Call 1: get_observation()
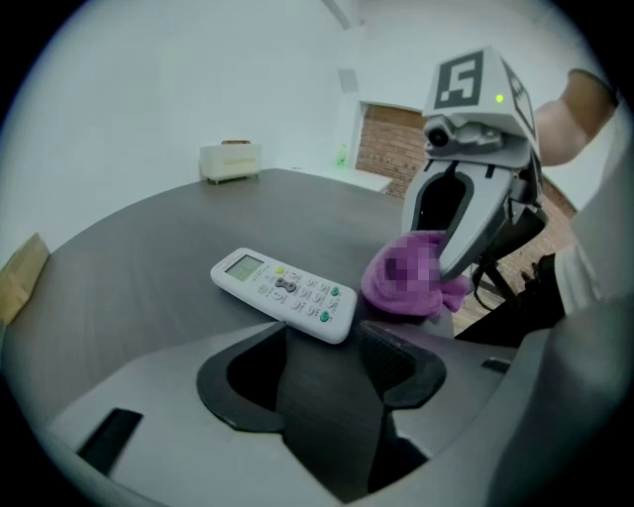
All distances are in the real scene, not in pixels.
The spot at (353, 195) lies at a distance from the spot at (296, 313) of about 43.9 centimetres.
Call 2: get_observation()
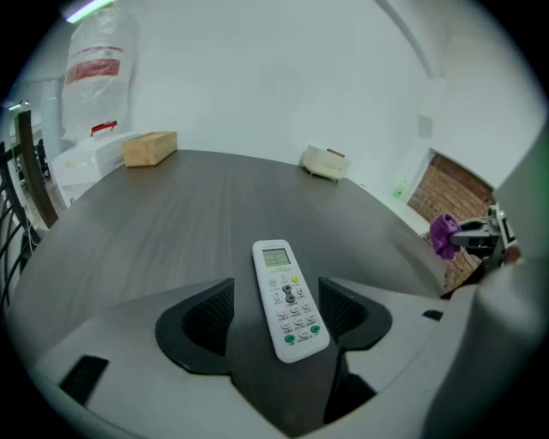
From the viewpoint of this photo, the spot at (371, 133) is 66.6 centimetres away.
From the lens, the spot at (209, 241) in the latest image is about 16.0 centimetres away.
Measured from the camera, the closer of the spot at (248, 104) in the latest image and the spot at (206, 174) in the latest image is the spot at (206, 174) in the latest image.
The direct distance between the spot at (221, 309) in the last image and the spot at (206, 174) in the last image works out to 34.2 centimetres.
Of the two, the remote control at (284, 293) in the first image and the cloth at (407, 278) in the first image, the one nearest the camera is the cloth.
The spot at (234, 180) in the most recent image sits 32.8 centimetres from the camera.
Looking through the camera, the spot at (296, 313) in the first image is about 9.9 centimetres away.
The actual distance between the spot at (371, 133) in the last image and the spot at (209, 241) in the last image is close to 106.9 centimetres.
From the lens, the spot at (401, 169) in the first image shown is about 125.4 centimetres away.
